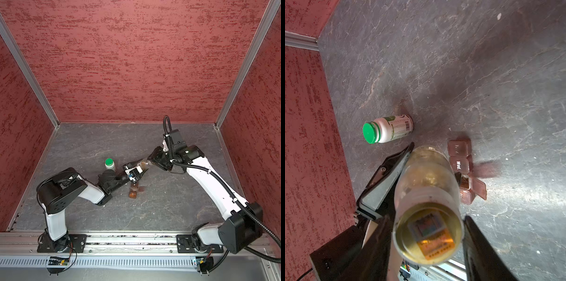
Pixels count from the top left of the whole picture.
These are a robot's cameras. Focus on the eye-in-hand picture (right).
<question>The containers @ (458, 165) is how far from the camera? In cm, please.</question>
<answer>around 29.4 centimeters</answer>
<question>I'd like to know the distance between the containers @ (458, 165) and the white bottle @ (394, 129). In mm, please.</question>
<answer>around 148 millimeters</answer>
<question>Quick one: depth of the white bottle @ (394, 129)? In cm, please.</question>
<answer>around 33.3 centimeters</answer>
